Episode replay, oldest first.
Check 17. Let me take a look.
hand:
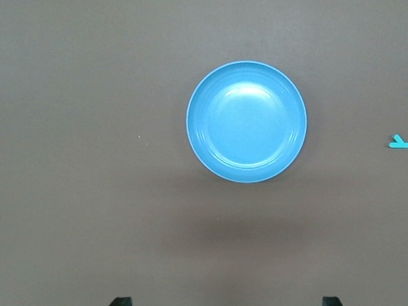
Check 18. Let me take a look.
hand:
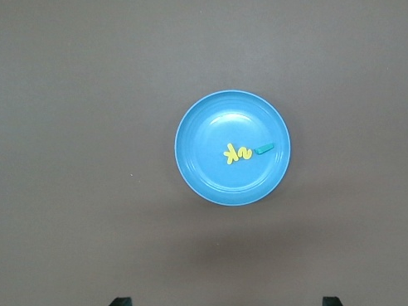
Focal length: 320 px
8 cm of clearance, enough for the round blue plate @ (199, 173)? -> no
